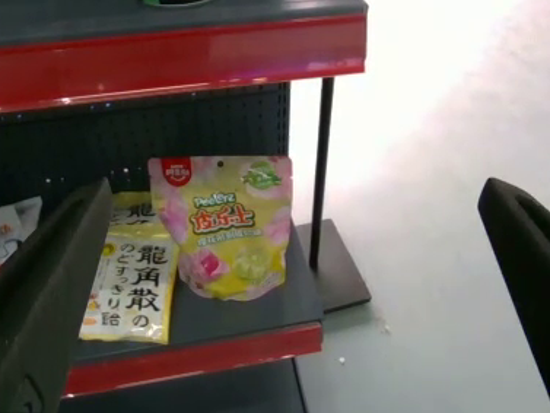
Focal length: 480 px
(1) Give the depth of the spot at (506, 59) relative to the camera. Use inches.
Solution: Roughly 86 inches.
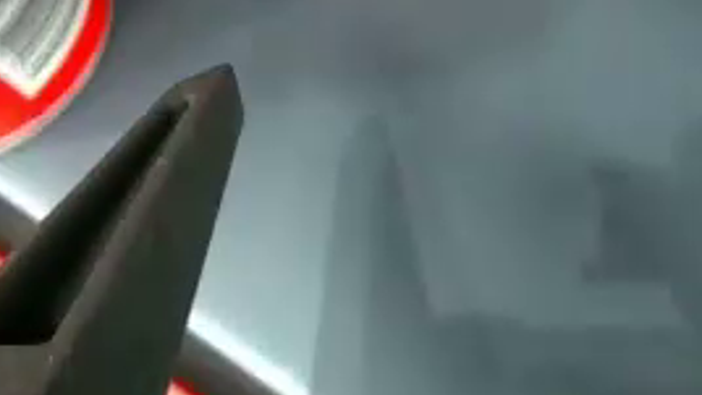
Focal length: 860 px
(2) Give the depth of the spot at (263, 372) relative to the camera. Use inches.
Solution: Roughly 7 inches.
